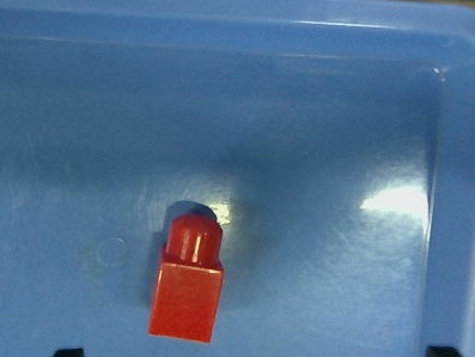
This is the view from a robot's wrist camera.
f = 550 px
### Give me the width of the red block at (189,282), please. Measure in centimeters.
3.1 centimeters

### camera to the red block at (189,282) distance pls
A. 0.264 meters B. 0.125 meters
A.

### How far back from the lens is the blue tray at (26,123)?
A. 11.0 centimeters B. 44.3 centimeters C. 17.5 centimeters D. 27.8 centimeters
D.

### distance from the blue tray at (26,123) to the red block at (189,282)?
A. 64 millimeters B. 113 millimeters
B.

